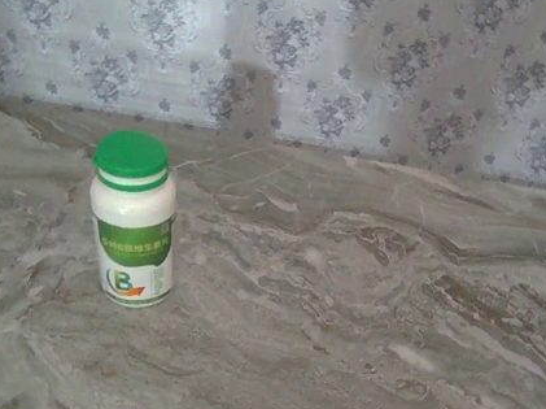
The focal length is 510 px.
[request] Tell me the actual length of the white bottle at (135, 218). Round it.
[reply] 11 centimeters.
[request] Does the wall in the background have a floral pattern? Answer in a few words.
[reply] Yes, it does.
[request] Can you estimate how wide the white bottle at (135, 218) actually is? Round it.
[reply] 5 centimeters.
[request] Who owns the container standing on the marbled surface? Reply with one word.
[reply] Unknown
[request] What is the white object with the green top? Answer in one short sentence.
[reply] It is a plastic bottle with a label, like those used for vitamins.
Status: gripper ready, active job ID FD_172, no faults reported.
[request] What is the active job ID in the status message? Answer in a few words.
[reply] FD_172
